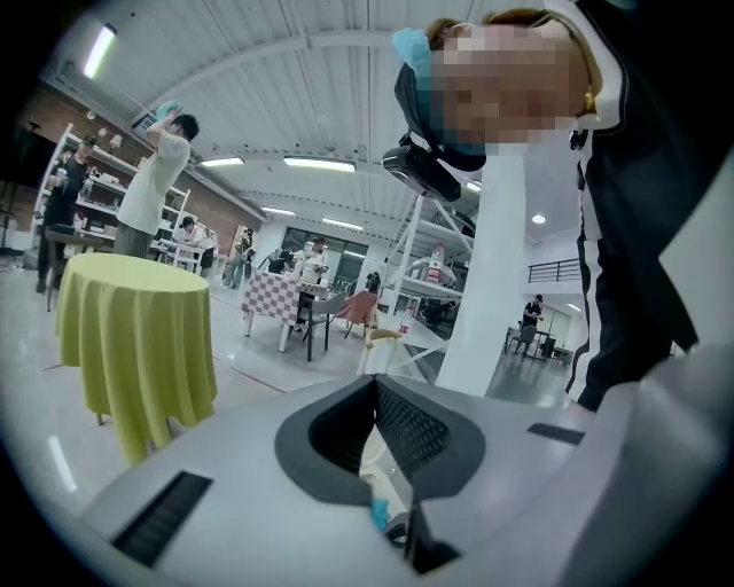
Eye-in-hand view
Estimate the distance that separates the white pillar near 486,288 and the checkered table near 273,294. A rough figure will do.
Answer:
It comes to 189 centimeters.
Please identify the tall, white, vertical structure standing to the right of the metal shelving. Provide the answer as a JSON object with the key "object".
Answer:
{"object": "pillar"}
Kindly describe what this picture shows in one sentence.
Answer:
A wide-angle view from a gripper shows a large indoor workspace with several people, cloth-covered tables, chairs and shelving, while a person wearing head-mounted equipment leans in close at the upper right.
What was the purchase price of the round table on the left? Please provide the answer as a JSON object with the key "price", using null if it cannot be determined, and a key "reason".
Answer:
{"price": null, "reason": "The purchase price cannot be determined from the photo."}
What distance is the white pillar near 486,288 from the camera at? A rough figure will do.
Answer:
94 centimeters, roughly.
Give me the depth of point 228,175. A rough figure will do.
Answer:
That's 345 centimeters.
